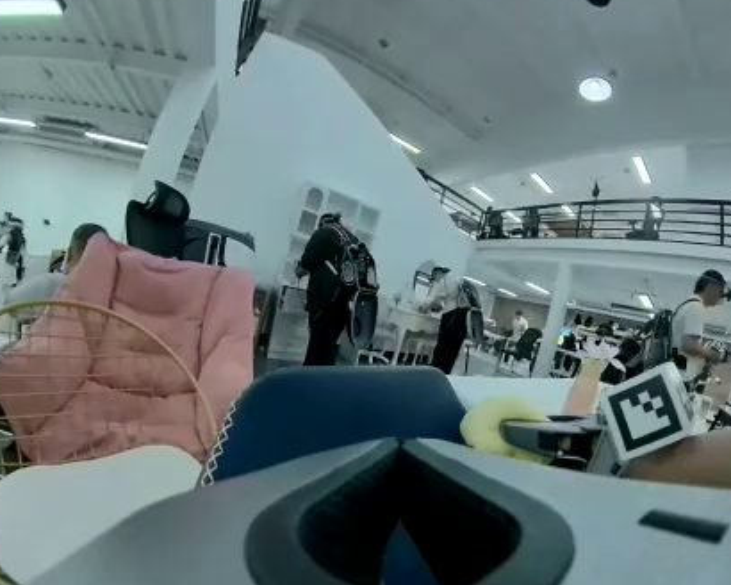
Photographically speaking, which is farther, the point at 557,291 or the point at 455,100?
the point at 455,100

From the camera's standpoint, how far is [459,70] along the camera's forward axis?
4.83 meters

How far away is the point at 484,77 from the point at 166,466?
24.132ft

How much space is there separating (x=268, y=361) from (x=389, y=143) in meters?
3.18

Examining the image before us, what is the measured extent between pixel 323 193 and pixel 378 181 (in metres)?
0.88

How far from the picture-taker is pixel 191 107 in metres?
1.72

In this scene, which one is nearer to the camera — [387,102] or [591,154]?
[591,154]

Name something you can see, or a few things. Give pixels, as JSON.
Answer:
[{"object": "railed balcony", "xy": [689, 225]}]

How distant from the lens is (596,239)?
3.87 meters

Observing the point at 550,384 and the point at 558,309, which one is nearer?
the point at 550,384

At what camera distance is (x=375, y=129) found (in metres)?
3.37

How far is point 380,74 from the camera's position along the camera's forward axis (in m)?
5.57

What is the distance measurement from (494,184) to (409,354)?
7286mm

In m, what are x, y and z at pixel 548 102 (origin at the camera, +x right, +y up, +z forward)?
(3.957, 4.388, 4.515)

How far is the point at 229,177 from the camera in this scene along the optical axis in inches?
103.14

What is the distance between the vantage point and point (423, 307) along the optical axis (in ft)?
12.77

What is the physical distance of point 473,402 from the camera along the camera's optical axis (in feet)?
1.56

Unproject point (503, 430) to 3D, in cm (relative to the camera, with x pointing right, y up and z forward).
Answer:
(15.8, -16.1, 26.1)
